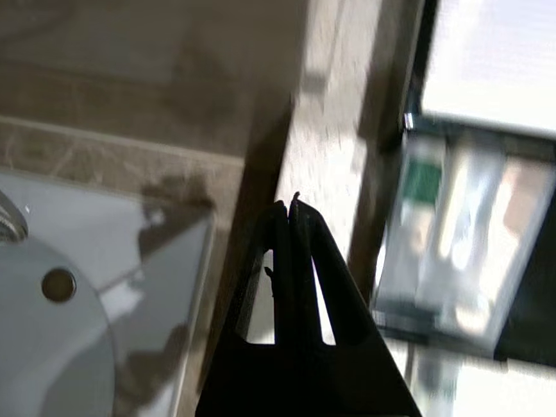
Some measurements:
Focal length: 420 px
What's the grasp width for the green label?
Approx. 2.6 cm
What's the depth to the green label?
Approx. 31.8 cm
